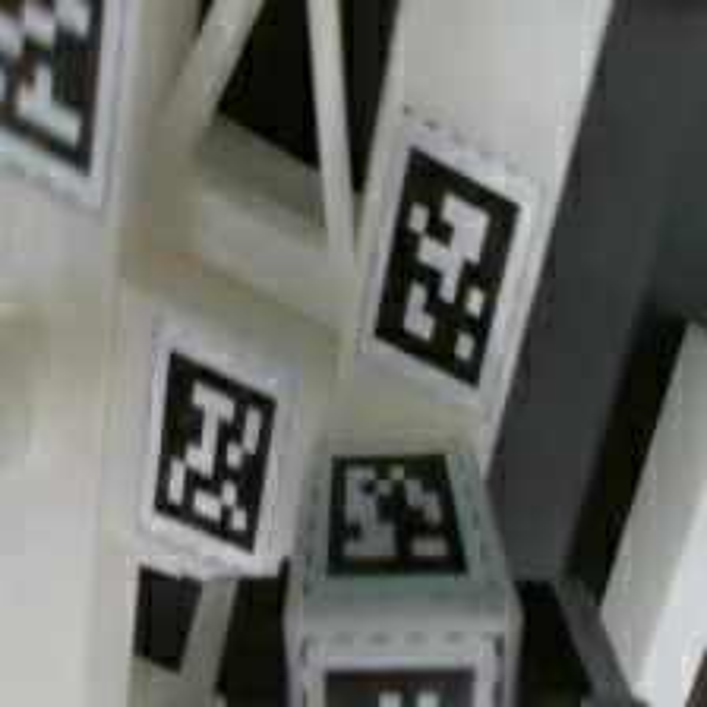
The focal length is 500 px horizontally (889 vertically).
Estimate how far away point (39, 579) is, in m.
0.112
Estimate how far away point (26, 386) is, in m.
0.095
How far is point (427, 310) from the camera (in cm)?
9.2
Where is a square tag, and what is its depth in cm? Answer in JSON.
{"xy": [456, 228], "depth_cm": 8.8}
